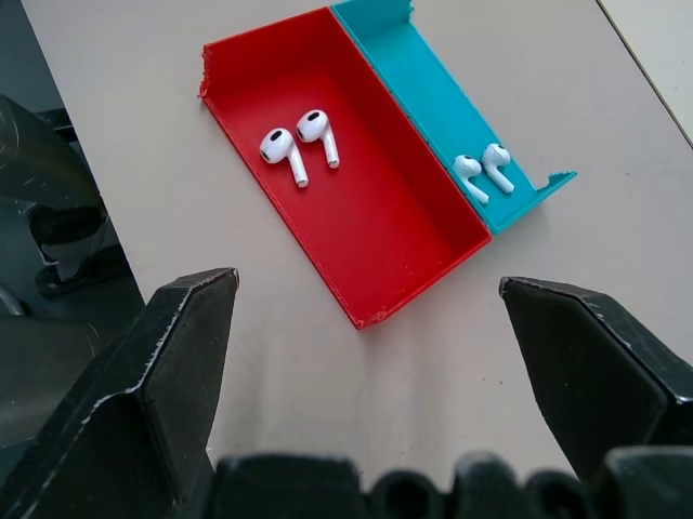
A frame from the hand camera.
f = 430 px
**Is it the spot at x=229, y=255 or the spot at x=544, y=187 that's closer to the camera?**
spot at x=229, y=255

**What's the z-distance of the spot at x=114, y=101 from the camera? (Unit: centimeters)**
20.6

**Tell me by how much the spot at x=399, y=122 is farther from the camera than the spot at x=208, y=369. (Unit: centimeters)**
13.8

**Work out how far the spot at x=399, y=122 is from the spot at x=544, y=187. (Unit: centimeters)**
9.9

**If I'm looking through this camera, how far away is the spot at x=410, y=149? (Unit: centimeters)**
22.1

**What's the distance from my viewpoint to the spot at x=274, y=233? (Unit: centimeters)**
21.0

